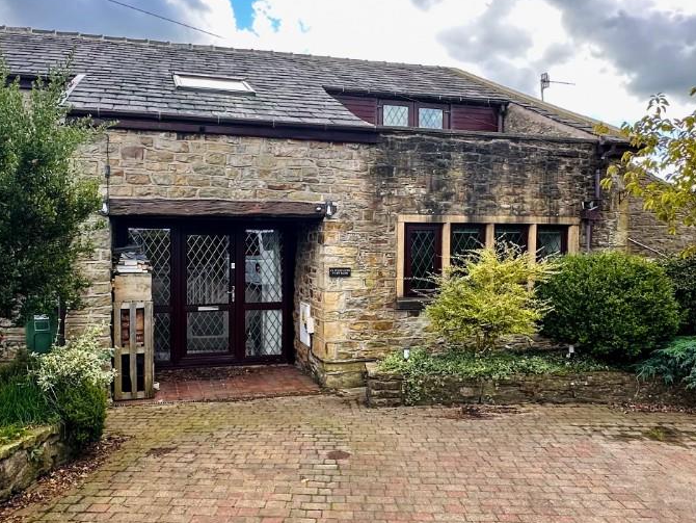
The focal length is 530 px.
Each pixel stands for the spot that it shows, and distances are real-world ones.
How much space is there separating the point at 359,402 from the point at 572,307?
3431 millimetres

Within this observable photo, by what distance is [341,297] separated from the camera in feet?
27.9

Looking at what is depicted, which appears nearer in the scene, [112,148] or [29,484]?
[29,484]

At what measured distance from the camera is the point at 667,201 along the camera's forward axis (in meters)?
8.57

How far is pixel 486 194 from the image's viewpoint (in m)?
9.26

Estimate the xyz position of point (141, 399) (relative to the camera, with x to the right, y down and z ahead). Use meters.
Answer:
(-2.89, 1.91, 7.30)

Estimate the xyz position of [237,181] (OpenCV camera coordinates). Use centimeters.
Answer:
(-171, -122, 798)

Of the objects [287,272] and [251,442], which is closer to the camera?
[251,442]

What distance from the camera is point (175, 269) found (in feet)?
30.0

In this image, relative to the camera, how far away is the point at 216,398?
748cm

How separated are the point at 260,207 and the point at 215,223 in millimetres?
1453

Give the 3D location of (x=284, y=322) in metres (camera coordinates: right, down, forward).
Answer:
(-1.23, 1.13, 9.86)

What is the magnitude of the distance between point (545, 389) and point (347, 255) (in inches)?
137

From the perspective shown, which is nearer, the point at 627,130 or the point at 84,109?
the point at 84,109

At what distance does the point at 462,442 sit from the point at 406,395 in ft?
4.74

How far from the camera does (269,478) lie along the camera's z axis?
4901 mm

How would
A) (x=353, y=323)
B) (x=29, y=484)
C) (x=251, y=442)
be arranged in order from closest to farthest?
(x=29, y=484) < (x=251, y=442) < (x=353, y=323)

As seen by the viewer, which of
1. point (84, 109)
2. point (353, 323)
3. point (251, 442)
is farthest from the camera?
point (353, 323)

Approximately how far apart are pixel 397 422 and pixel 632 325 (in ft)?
12.2

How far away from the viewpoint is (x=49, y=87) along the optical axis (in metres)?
4.53

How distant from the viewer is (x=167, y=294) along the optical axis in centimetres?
913

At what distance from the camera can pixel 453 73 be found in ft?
51.3

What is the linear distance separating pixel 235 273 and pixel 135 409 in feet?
10.3
